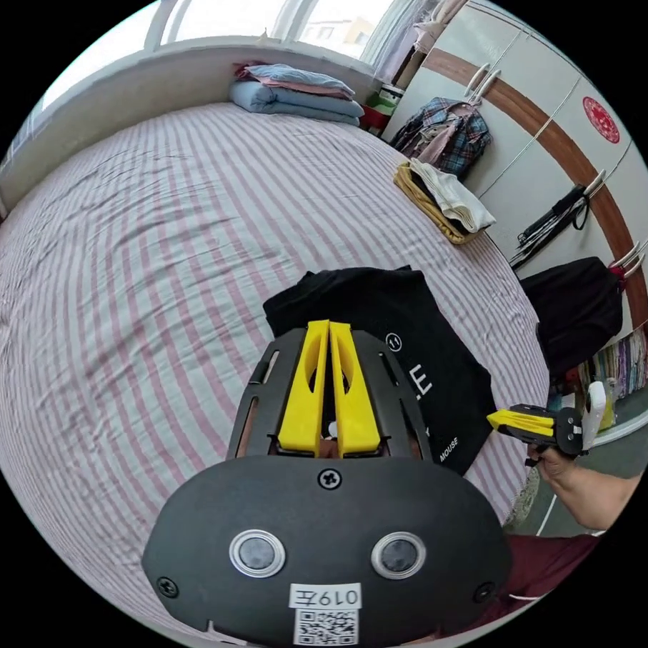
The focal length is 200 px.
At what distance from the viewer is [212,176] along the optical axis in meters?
0.34

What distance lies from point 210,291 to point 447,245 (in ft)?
2.04

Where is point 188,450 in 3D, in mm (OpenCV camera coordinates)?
(-165, 155, 184)

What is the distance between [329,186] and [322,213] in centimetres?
12.6

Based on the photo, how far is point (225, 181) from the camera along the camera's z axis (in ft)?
1.13

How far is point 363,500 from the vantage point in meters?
0.04

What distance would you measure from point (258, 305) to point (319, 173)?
1.393ft

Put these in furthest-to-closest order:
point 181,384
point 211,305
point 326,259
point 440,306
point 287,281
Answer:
point 440,306
point 326,259
point 287,281
point 211,305
point 181,384

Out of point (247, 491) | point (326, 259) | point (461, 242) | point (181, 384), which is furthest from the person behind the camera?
point (461, 242)

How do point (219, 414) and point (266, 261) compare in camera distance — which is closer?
point (219, 414)

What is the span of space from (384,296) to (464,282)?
1.062 ft

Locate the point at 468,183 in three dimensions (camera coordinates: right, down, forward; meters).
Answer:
(1.035, -1.004, 1.004)

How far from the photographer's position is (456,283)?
1.481 ft

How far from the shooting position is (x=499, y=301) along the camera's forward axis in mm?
506

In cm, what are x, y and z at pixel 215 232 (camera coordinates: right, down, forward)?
(-18.6, -15.6, 29.5)

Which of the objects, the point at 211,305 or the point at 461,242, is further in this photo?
the point at 461,242

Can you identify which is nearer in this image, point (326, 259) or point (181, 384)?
point (181, 384)

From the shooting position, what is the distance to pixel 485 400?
1.028ft

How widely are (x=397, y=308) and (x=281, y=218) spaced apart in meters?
0.27

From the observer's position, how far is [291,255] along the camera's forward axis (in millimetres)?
323

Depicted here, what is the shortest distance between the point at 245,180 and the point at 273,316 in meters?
0.34

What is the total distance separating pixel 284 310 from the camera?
271mm

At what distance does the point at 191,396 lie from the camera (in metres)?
0.21
